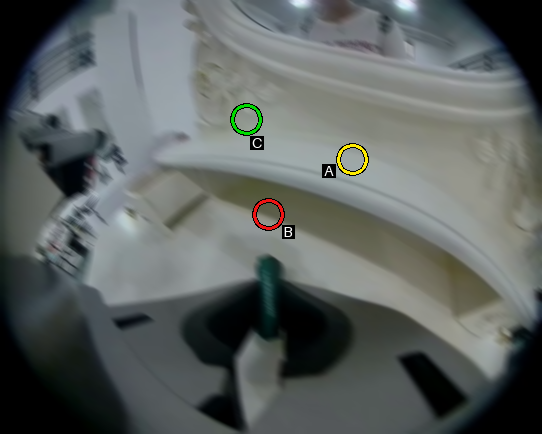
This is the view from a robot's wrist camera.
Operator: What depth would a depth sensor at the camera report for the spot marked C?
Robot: about 18.0 centimeters
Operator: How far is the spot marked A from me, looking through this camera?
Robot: about 8.1 centimeters
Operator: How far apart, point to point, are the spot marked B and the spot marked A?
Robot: about 11.9 centimeters
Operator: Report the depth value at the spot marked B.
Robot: about 17.4 centimeters
